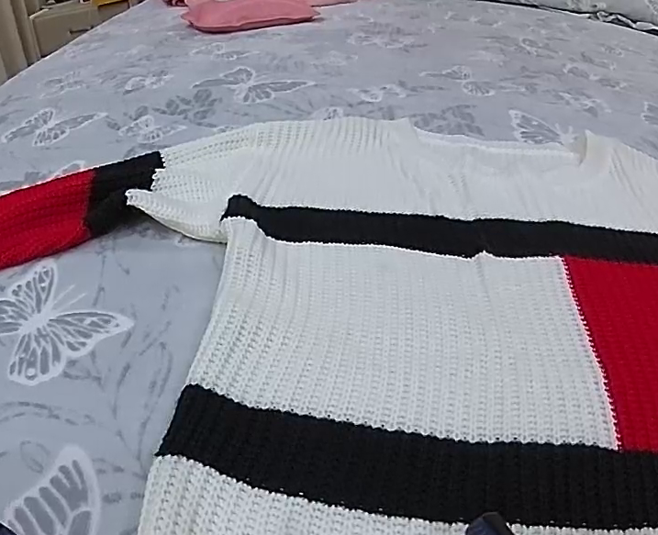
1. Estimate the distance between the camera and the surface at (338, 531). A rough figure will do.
21 centimeters
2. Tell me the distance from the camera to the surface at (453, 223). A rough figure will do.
40 centimeters
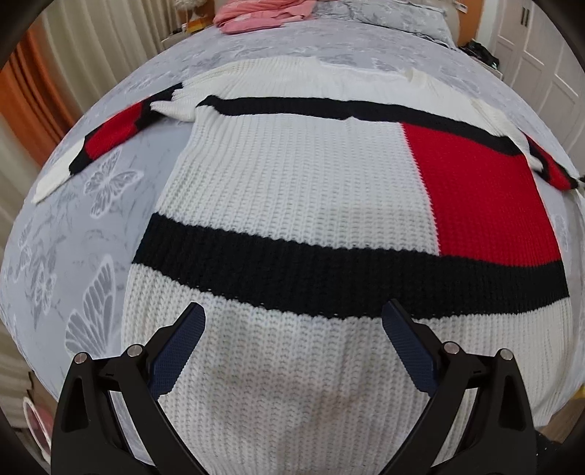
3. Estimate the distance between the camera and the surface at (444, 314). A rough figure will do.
11 centimeters
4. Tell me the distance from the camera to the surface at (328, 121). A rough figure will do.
20 centimeters
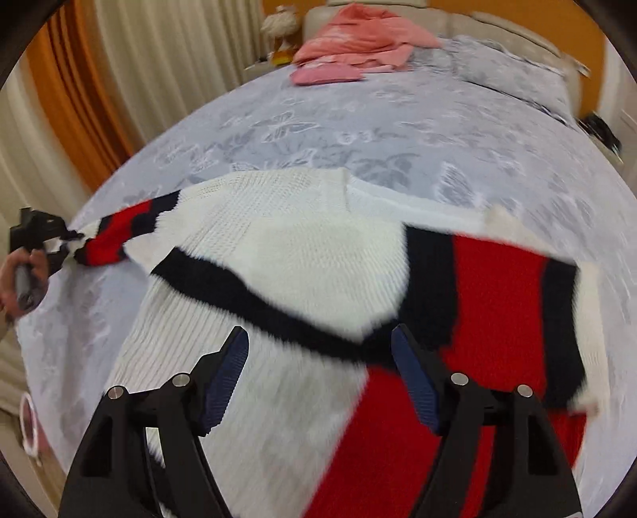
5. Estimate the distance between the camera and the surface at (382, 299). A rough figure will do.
20 centimeters
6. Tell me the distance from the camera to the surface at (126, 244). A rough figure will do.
26 centimeters
